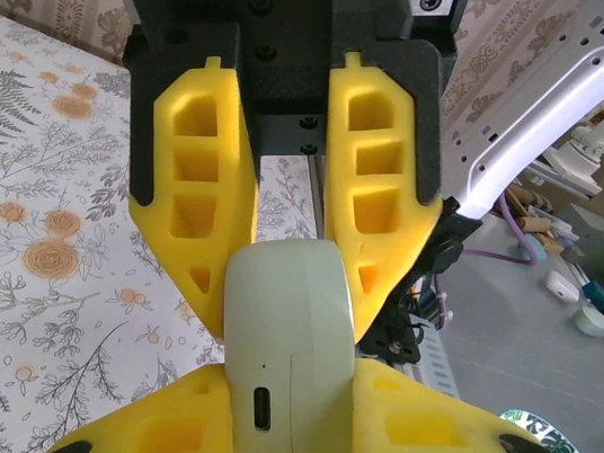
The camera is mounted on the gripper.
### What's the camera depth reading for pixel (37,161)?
15.7 inches, roughly.

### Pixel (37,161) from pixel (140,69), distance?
Approximately 14.3 inches.

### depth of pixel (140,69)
4.1 inches.

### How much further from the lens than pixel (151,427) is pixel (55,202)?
12.2 inches farther.

